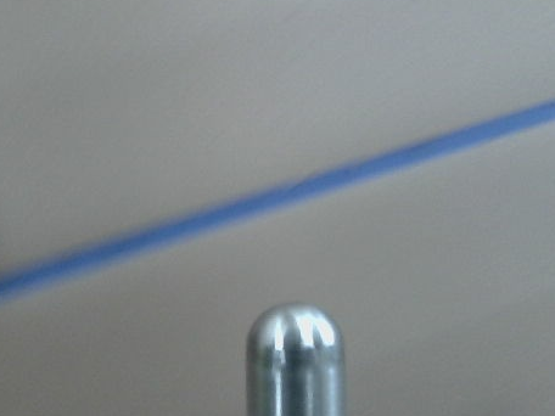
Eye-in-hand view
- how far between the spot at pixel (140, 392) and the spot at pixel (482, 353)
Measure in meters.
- 0.151m
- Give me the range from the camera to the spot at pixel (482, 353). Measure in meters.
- 0.254m
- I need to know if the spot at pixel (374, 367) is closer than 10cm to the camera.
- no
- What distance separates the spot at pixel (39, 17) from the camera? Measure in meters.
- 0.250m
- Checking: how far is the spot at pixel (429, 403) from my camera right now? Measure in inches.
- 9.7in
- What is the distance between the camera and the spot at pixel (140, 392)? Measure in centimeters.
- 23.3cm
